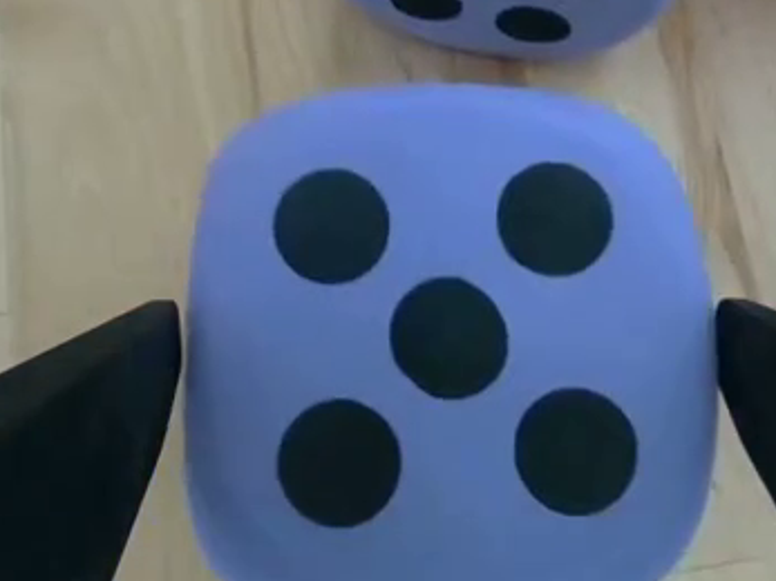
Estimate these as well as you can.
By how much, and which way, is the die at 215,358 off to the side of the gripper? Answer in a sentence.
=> I need to move sideways to line up with the die at 215,358, and the move is 33 mm to the left.
